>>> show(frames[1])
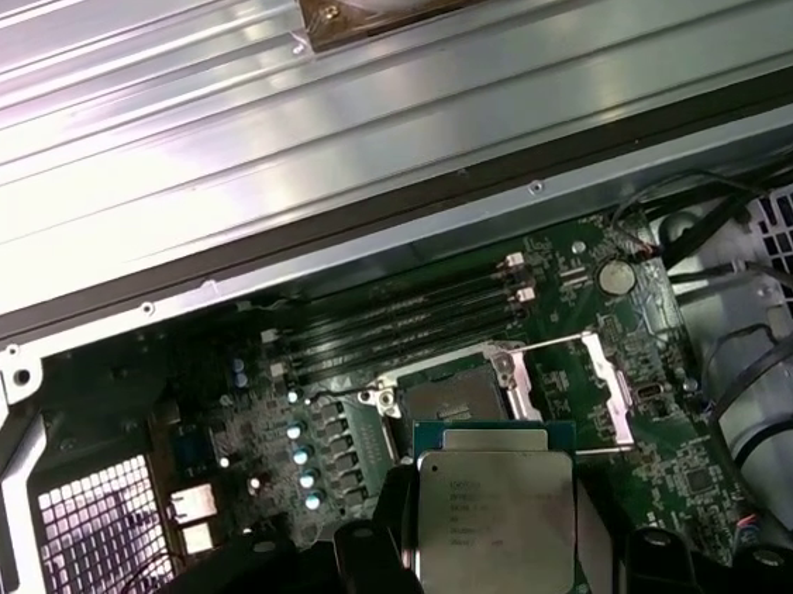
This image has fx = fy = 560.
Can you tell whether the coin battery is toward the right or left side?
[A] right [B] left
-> A
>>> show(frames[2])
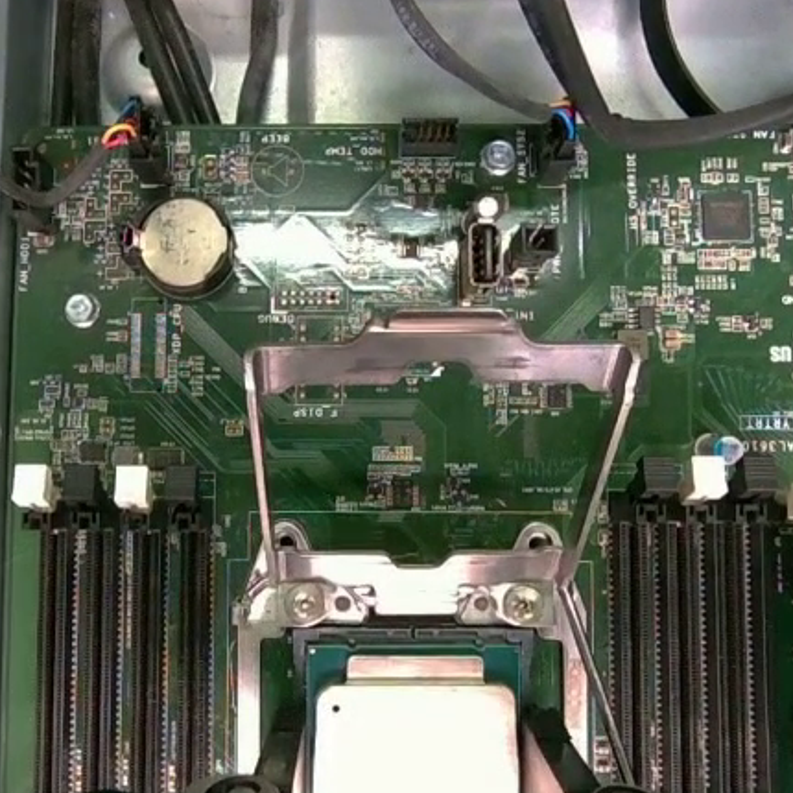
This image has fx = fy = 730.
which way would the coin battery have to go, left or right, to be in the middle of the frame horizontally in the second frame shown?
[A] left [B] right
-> B
